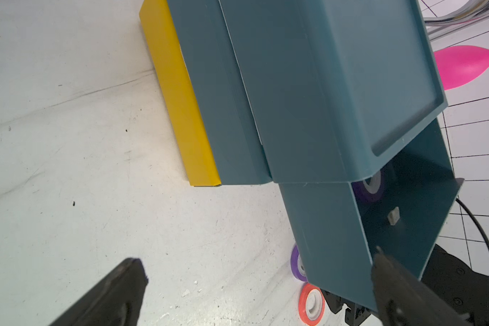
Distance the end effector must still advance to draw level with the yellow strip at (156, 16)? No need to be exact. 20 cm in the pointing direction.
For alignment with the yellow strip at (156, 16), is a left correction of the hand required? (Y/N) Y
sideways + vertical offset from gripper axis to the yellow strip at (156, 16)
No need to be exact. You'd move 9 cm to the left and 7 cm up.
